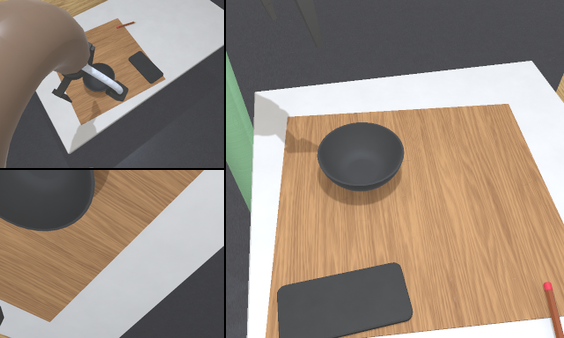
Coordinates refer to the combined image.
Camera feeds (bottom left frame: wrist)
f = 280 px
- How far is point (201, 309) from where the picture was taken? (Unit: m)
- ~1.871 metres
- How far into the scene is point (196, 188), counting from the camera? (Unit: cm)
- ~30.4 centimetres
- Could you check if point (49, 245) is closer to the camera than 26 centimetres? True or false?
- false
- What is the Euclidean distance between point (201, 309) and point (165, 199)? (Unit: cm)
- ~170.4 centimetres
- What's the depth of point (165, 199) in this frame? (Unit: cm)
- ~31.6 centimetres
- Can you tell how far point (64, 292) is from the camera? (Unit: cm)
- ~45.5 centimetres
